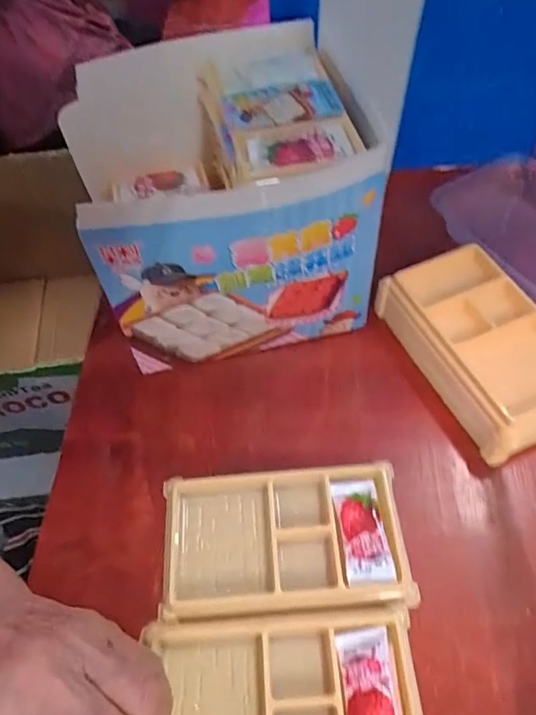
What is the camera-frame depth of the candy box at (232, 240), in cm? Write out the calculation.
Opposite edges: (223, 31), (221, 357)
Real size across the line of sight ≈ 22.5 cm
Apparent size = √((223 − 221)² + (357 − 31)²) = 326 px
Focal length ≈ 520 px
Distance = focal length × real size ÷ apparent size = 520 × 22.5 ÷ 326 = 35.9 cm
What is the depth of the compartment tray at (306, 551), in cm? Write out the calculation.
Opposite edges: (164, 548), (402, 534)
Real size across the line of sight ≈ 13.5 cm
Apparent size = √((402 − 164)² + (548 − 534)²) = 238 px
Distance = focal length × real size ÷ apparent size = 520 × 13.5 ÷ 238 = 29.5 cm
